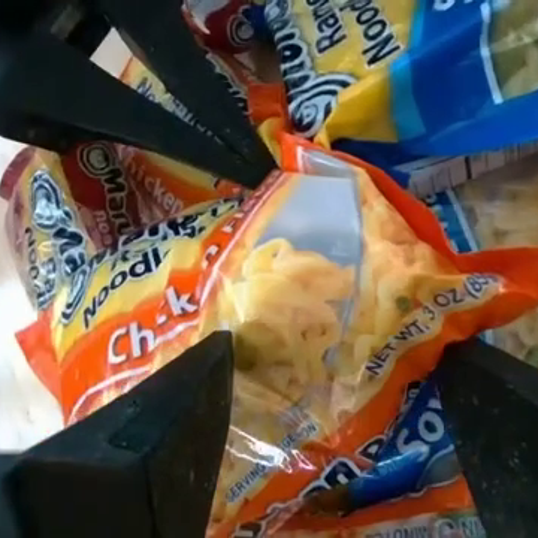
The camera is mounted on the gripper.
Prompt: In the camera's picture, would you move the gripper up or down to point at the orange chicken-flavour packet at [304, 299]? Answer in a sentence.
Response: That's a move up.

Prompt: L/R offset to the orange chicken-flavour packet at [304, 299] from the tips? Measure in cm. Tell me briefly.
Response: About 0.7 cm left, I think.

